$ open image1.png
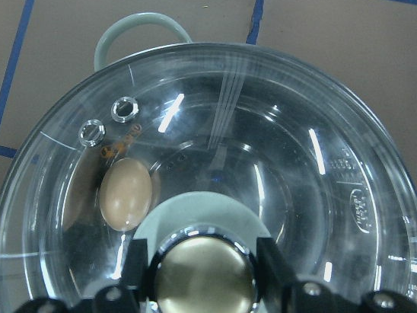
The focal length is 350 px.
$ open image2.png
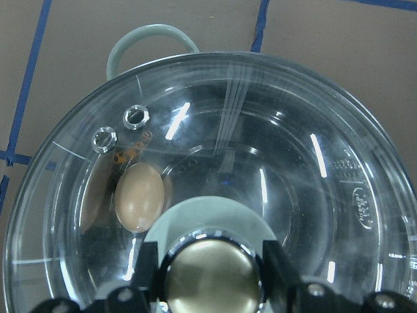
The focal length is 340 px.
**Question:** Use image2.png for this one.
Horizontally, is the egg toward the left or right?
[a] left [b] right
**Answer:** [a] left

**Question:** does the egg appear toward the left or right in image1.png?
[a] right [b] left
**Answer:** [b] left

